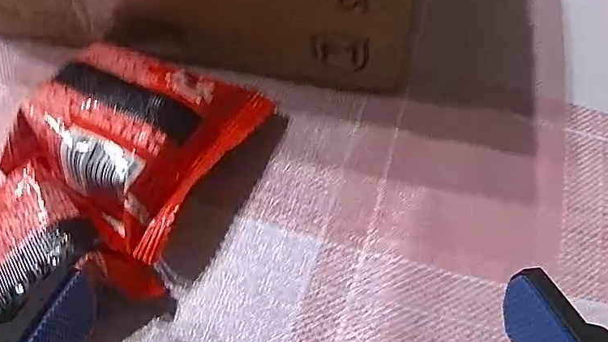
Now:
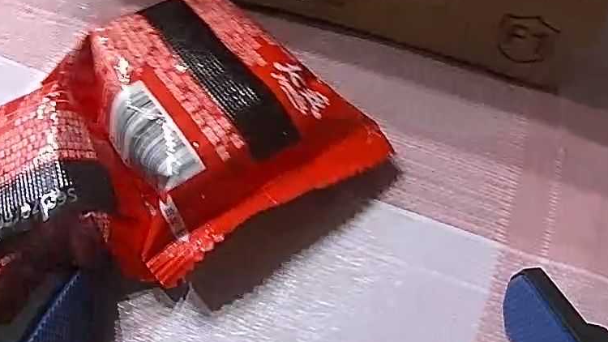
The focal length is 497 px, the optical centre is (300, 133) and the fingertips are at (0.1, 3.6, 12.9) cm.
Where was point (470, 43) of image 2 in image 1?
[298, 63]
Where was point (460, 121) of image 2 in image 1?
[296, 135]
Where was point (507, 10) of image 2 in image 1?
[311, 31]
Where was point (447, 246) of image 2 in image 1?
[281, 246]
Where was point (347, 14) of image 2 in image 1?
[195, 52]
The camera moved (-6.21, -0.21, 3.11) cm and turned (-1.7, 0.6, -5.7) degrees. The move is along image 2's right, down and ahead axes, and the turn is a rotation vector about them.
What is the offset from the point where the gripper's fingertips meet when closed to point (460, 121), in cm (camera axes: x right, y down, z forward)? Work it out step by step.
In image 1: (296, 135)
Lens distortion: small
Without the rotation = (296, 135) rotated by (1.7, -0.6, 5.7) degrees = (291, 120)
Parallax in x = 291 - 460 = -169 px
Pixels from centre = 291 - 300 = -9 px
Depth = (focal length * move right - pixels from centre * move ahead) / parallax = (497 * (-6.21) - (-9) * 3.11) / (-169) = (-3086.37 - (-27.99)) / (-169) = -3058.38 / (-169) = 18.1 cm
Right of the camera ≈ 6.1 cm
Down from the camera ≈ -0.5 cm
Offset = (right, down, depth) - fingertips = (6.1, -0.5, 18.1) - (0.1, 3.6, 12.9) = (6.0, -4.1, 5.2) cm
If I closed now, would that point be between the fingertips? no
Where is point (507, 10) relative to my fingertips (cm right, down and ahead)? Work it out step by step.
In image 1: (311, 31)
Lens distortion: too large to triangulate
Depth ≈ 15.2 cm
Right of the camera ≈ 6.9 cm
Down from the camera ≈ -4.1 cm
Offset = (right, down, depth) - fingertips = (6.9, -4.1, 15.2) - (0.1, 3.6, 12.9) = (6.8, -7.7, 2.3) cm
If I closed now, would that point be between the fingertips? no
